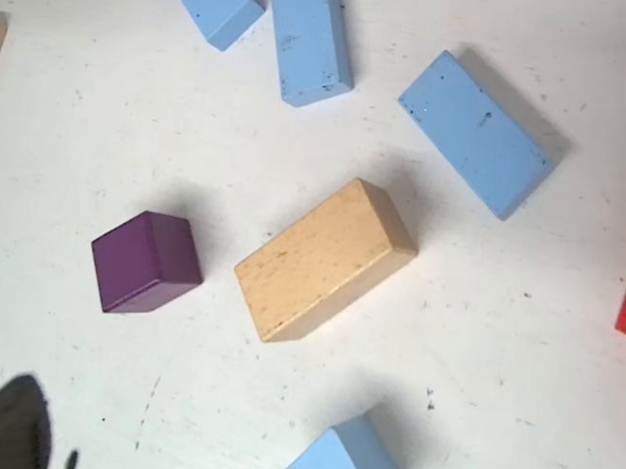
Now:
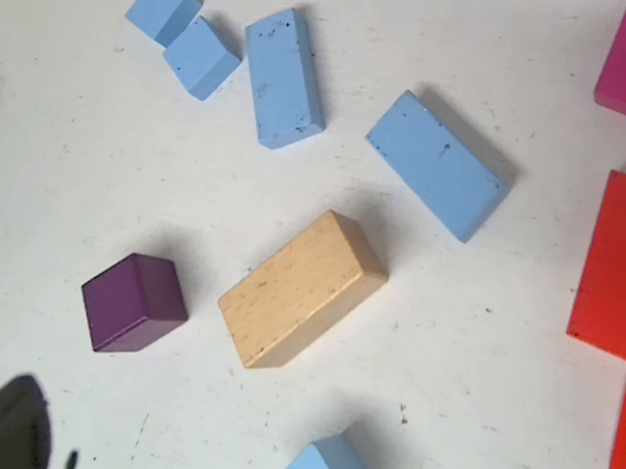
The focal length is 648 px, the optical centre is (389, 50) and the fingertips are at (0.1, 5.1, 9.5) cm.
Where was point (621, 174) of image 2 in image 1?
out of view
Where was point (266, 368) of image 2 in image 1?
[284, 341]
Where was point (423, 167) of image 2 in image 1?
[460, 136]
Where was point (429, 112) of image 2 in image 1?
[469, 76]
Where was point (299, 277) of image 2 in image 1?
[322, 249]
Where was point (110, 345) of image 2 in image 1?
[120, 306]
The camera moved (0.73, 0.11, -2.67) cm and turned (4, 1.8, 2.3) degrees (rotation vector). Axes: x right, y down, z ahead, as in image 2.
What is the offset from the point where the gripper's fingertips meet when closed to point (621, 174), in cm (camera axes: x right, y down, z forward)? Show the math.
Same point in image 1: out of view, so can't triangulate
Estimated depth: about 25.0 cm
Right of the camera: about 8.9 cm
Down from the camera: about 4.4 cm
Offset = (right, down, depth) - fingertips = (8.9, 4.4, 25.0) - (0.1, 5.1, 9.5) = (8.8, -0.7, 15.5) cm
Between the fingers? no
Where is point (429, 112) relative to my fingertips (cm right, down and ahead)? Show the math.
Same point in image 1: (469, 76)
Lens distortion: small
Without the rotation = (469, 76) rotated by (-4, -1.8, -2.3) degrees = (451, 119)
Parallax in x = 451 - 429 = 22 px
Pixels from centre = 451 - 389 = 62 px
Depth = (focal length * move right - pixels from centre * move ahead) / parallax = (648 * 0.73 - 62 * (-2.67)) / 22 = (473.04 - (-165.54)) / 22 = 638.58 / 22 = 29.0 cm
Right of the camera: about 1.8 cm
Down from the camera: about 2.6 cm
Offset = (right, down, depth) - fingertips = (1.8, 2.6, 29.0) - (0.1, 5.1, 9.5) = (1.7, -2.5, 19.5) cm
Between the fingers? no
